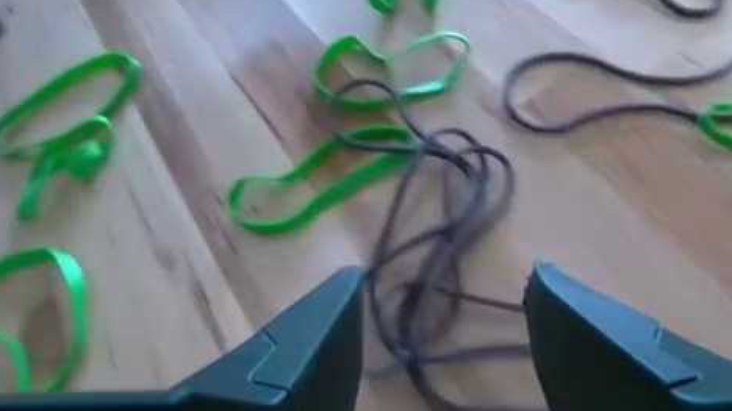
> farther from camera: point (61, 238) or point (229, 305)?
point (61, 238)
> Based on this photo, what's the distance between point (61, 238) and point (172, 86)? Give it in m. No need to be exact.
0.08
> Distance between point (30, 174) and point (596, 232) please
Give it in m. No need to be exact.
0.23
